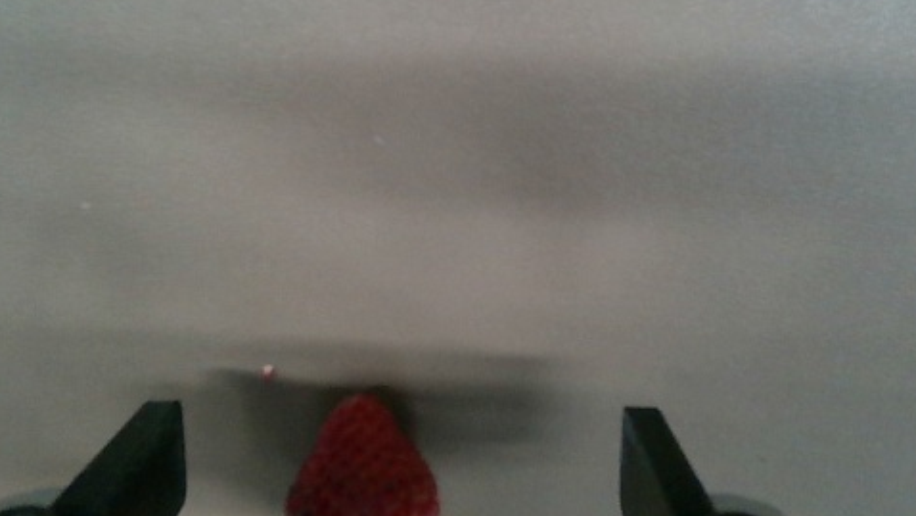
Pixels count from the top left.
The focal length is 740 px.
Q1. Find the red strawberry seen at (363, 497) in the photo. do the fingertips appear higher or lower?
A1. higher

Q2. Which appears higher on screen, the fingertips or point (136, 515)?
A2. the fingertips

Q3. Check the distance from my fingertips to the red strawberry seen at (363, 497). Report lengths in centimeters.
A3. ~2.1 centimeters

